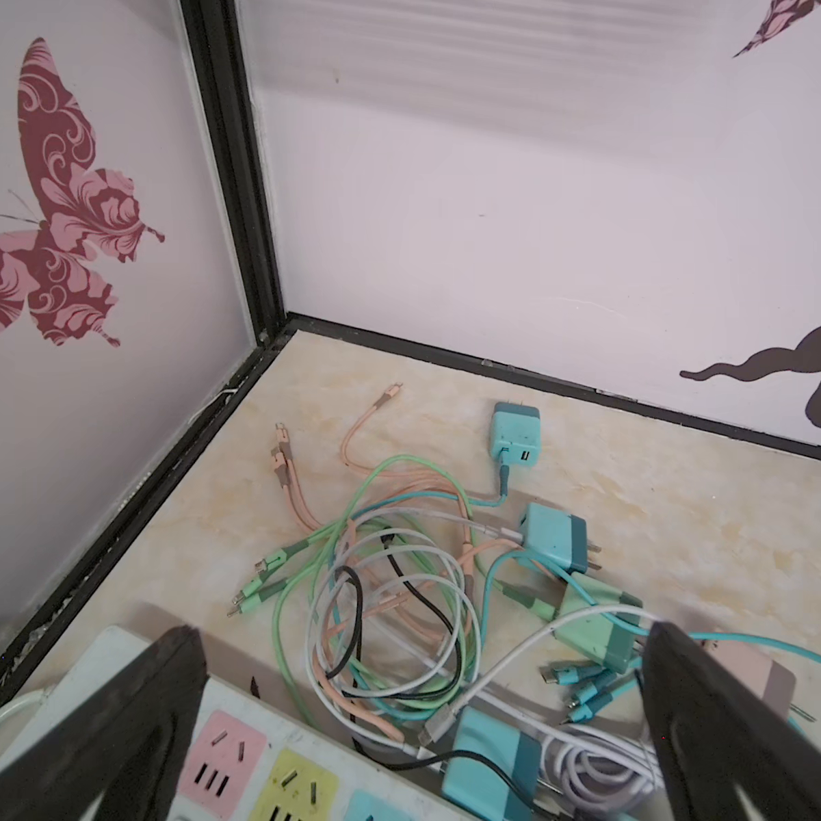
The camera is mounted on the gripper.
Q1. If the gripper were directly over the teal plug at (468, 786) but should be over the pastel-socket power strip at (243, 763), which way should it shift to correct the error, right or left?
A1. Left

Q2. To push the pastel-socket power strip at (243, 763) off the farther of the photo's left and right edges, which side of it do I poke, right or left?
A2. Left

